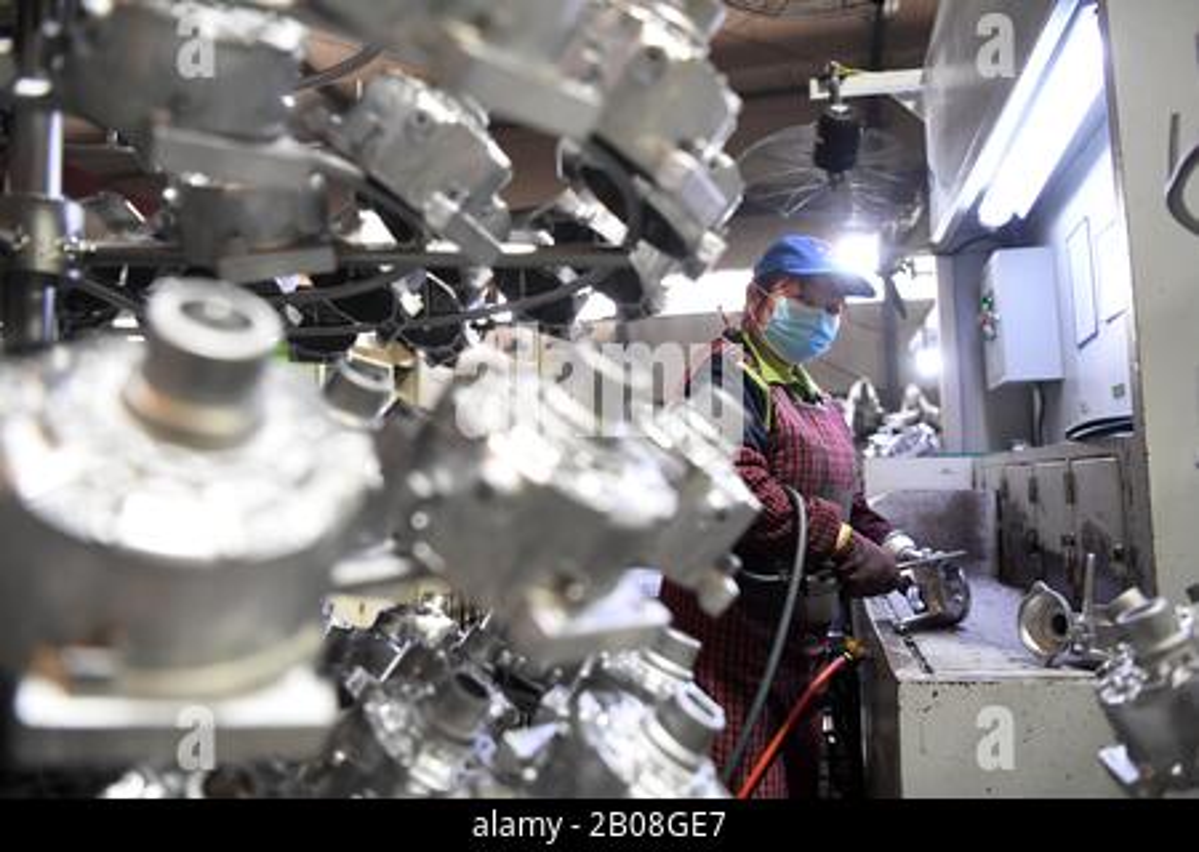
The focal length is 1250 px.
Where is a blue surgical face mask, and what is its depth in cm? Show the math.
Location: (800, 331)
Edges: (763, 331), (835, 331)
Size in pixels = 835 - 763 = 72 px
Real size: about 16.3 cm
Depth = focal length * real size / size in pixels = 1250 * 16.3 / 72 = 283.0 cm
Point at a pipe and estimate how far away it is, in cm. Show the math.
Location: (792, 722)
Edges: (739, 797), (845, 653)
Size in pixels = sqrt((845 - 739)^2 + (797 - 653)^2) = 179 px
Real size: about 35.9 cm
Depth = focal length * real size / size in pixels = 1250 * 35.9 / 179 = 250.7 cm
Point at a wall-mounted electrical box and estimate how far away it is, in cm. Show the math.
Location: (1021, 318)
Edges: (1019, 248), (1021, 382)
Size in pixels = sqrt((1021 - 1019)^2 + (382 - 248)^2) = 134 px
Real size: about 41.9 cm
Depth = focal length * real size / size in pixels = 1250 * 41.9 / 134 = 390.9 cm
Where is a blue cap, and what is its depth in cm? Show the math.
Location: (811, 264)
Edges: (766, 254), (872, 286)
Size in pixels = sqrt((872 - 766)^2 + (286 - 254)^2) = 111 px
Real size: about 24.7 cm
Depth = focal length * real size / size in pixels = 1250 * 24.7 / 111 = 278.2 cm
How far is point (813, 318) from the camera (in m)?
2.830
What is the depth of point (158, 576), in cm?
122.2
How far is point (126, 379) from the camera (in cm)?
132.4
